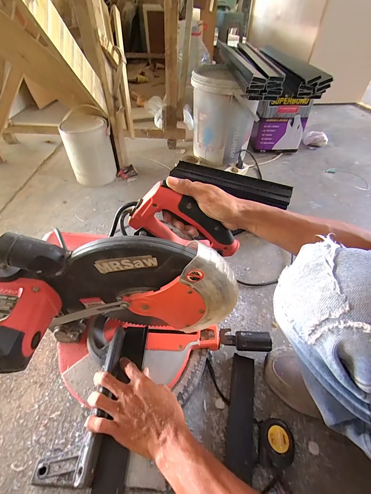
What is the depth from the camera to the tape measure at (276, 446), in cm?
41.5
